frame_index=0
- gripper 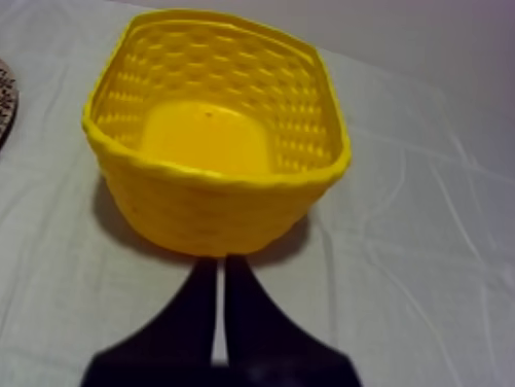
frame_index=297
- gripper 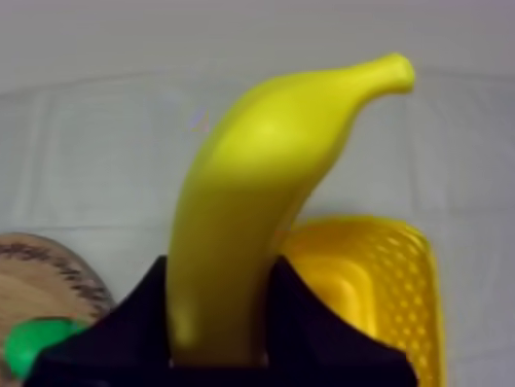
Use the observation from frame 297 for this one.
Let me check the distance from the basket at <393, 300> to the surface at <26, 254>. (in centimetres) The segment joining the basket at <393, 300> and the surface at <26, 254> has a length of 40.6 centimetres.
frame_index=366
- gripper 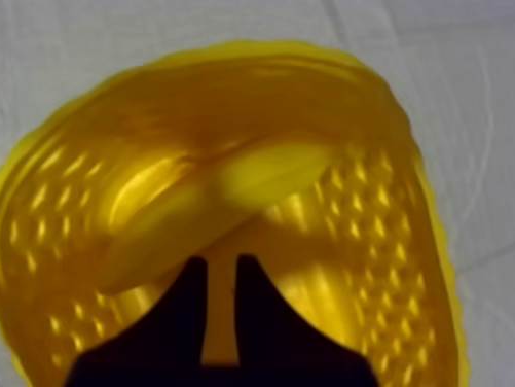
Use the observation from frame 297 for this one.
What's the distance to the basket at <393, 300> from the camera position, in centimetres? The distance between the lens and the basket at <393, 300> is 37.2 centimetres.
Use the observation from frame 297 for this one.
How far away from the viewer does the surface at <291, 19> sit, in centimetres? The z-distance from the camera to the surface at <291, 19> is 43.2 centimetres.
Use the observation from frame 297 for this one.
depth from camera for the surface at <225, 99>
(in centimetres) Along the camera's viewing axis, the surface at <225, 99> is 47.8 centimetres out.
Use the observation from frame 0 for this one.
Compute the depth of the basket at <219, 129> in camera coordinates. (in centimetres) The distance between the lens and the basket at <219, 129> is 40.8 centimetres.
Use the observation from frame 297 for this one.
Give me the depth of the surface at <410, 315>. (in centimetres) In camera coordinates, the surface at <410, 315> has a depth of 34.4 centimetres.
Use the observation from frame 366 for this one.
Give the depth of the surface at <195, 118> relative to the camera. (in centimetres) Seen from the camera, the surface at <195, 118> lies at a depth of 19.6 centimetres.
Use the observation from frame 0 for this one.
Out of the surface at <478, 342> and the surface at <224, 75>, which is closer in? From the camera's viewpoint, the closer of the surface at <478, 342> and the surface at <224, 75> is the surface at <478, 342>.
